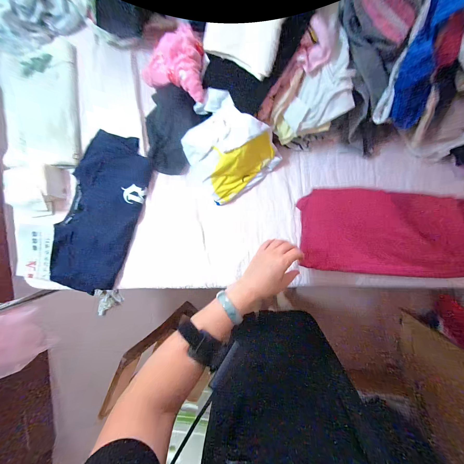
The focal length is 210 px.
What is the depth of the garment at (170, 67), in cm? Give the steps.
Endpoints: (189, 25), (190, 96)
Physical size ≈ 16.1 cm
Size in the image = sqrt((190 - 189)^2 + (96 - 25)^2) = 71 px
Depth = focal length * physical size / size in the image = 210 * 16.1 / 71 = 47.6 cm
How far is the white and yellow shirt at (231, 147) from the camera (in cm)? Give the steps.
Endpoints: (196, 103), (261, 180)
Physical size ≈ 23.8 cm
Size in the image = sqrt((261 - 196)^2 + (180 - 103)^2) = 101 px
Depth = focal length * physical size / size in the image = 210 * 23.8 / 101 = 49.5 cm
